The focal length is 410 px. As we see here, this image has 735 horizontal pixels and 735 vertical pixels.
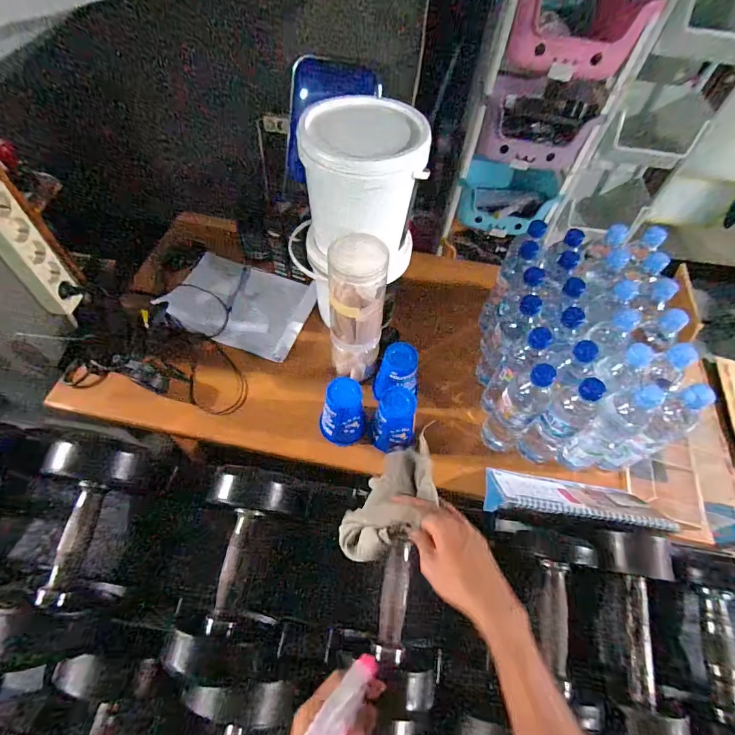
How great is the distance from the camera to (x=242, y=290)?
905 millimetres

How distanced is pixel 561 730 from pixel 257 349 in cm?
69.4

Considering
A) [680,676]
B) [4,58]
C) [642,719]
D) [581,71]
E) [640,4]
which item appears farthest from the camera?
[581,71]

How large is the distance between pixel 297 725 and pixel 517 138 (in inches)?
58.92

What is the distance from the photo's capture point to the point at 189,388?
0.761m

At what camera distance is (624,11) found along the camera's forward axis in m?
1.009

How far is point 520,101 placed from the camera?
47.83 inches

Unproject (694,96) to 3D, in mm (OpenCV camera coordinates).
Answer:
(1013, -841, 1260)

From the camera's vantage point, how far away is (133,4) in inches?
33.80

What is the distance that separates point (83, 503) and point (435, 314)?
0.684m

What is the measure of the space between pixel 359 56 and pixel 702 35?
3.290ft

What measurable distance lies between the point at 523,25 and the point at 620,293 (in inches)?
35.38

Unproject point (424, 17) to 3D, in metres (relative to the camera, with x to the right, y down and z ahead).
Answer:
(0.172, -1.064, 1.235)

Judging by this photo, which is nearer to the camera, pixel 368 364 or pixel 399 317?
pixel 368 364

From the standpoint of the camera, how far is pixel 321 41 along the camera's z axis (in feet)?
4.250

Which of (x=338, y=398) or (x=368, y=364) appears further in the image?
(x=368, y=364)

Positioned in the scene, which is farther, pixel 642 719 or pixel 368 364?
pixel 368 364

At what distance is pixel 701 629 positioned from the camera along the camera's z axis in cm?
52.8

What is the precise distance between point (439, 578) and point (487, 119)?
53.50 inches

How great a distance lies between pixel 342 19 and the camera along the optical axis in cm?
127.0

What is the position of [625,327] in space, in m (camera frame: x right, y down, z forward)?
(0.395, -0.062, 0.622)

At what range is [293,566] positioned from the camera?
0.569 m

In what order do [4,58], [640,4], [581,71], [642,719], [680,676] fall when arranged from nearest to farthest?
[642,719] < [680,676] < [4,58] < [640,4] < [581,71]
